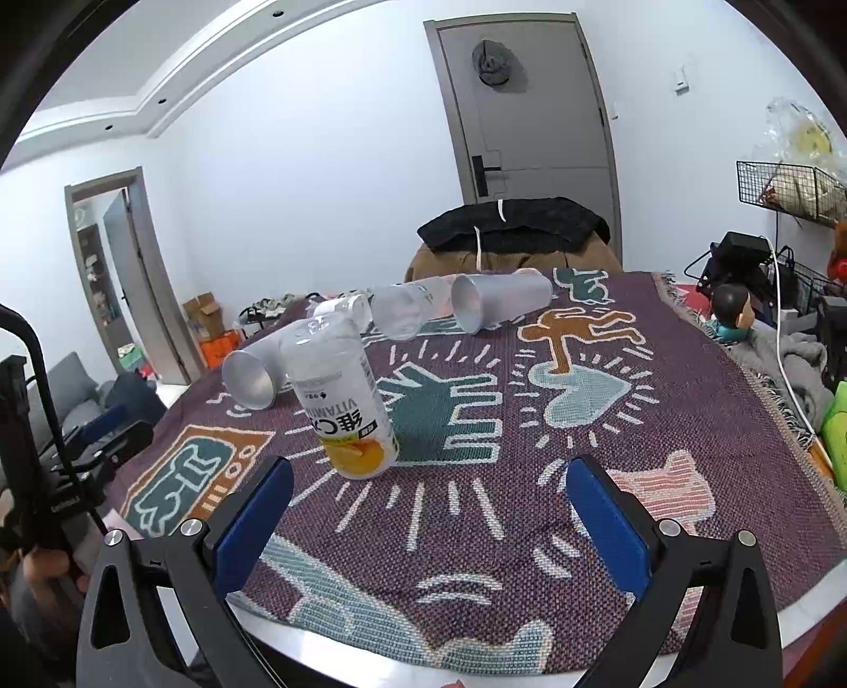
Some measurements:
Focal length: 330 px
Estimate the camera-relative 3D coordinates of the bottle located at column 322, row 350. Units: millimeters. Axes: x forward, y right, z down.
(211, -71, -9)

